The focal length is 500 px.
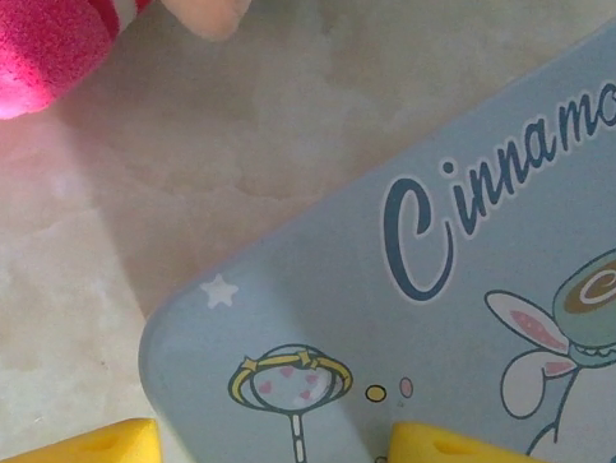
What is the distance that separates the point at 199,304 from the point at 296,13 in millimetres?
129

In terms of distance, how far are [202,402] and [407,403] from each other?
1.52 inches

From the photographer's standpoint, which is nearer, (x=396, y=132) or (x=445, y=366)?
(x=445, y=366)

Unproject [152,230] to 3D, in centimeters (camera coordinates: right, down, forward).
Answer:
(-4.9, 0.0, 15.5)

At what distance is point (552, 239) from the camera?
0.11 metres

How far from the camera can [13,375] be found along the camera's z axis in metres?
0.14

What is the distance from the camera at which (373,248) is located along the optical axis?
95mm

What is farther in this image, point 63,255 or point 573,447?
point 63,255

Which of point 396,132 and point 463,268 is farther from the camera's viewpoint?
point 396,132

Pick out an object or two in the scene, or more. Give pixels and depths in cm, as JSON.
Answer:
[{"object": "light-blue cartoon tin", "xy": [253, 324], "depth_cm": 8.7}]

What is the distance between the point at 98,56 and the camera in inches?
4.94

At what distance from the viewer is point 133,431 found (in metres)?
0.08

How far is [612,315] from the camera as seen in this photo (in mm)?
110

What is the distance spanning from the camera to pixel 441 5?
0.642 feet

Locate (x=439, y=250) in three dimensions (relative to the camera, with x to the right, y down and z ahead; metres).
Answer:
(0.025, 0.004, 0.099)

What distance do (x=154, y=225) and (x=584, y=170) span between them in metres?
0.12

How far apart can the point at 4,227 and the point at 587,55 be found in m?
0.16

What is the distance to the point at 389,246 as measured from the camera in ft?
0.32
